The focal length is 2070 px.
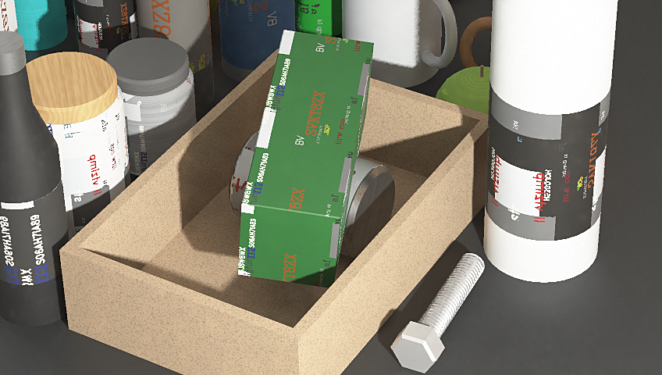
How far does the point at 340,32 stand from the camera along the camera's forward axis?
1832mm

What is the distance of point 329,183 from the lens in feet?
4.81

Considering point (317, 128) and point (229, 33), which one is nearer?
point (317, 128)

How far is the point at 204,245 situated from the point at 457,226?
197mm

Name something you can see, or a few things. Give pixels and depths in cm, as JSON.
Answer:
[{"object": "jar", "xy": [154, 97], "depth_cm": 162.7}, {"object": "bolt", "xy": [437, 317], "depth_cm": 149.6}]

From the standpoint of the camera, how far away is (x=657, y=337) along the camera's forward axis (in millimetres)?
1511

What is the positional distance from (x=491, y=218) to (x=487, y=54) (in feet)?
0.95

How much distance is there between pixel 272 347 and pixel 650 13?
0.61 meters

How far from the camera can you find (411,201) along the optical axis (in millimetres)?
1523

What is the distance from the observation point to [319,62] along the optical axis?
1.55 meters

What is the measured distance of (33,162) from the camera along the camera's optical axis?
1450mm

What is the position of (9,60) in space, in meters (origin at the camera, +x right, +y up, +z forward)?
(-0.219, 0.086, 1.409)

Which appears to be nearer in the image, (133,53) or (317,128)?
(317,128)

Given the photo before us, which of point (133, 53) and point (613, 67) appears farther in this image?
point (613, 67)

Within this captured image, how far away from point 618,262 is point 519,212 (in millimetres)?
103

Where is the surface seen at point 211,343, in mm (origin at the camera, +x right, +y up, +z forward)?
(-84, -109, 1451)

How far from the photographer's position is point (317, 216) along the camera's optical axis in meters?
1.45

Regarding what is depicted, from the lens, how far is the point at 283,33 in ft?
5.17
